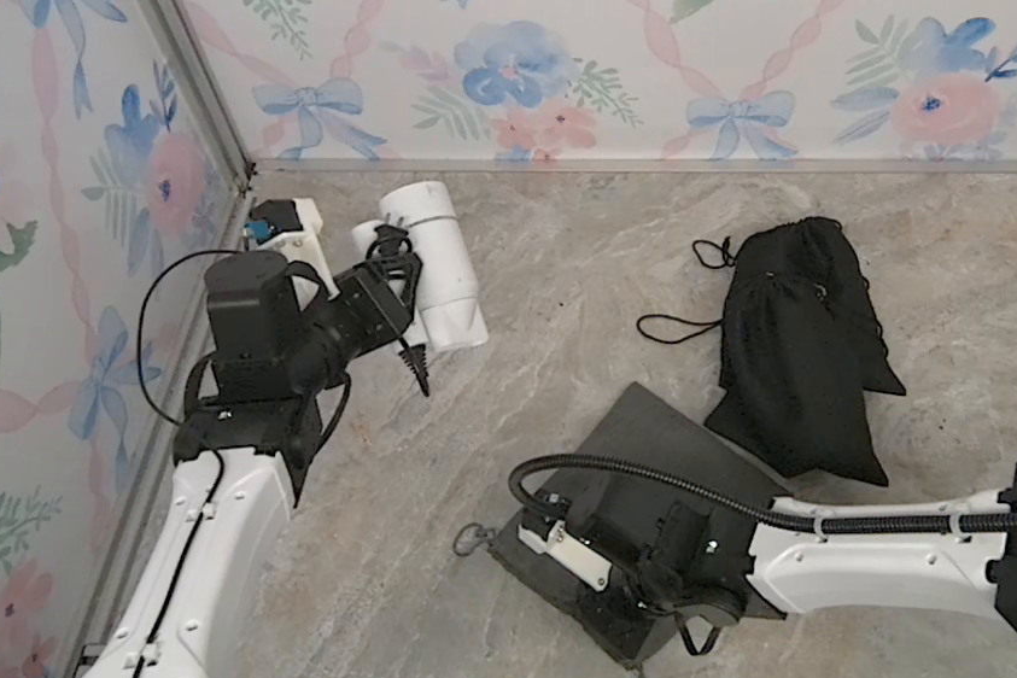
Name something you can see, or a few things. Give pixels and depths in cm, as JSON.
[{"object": "plain black drawstring pouch", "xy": [828, 263], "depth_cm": 102.6}]
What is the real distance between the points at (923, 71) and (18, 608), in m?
1.133
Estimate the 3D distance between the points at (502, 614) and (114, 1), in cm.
76.5
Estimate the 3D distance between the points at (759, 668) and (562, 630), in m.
0.185
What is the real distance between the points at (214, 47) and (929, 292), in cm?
93.1
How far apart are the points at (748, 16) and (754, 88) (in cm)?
11.7
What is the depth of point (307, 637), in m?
0.847
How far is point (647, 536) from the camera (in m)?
0.664
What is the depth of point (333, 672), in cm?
82.3
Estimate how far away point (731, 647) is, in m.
0.841
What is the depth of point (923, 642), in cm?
84.7
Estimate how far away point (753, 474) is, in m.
0.943
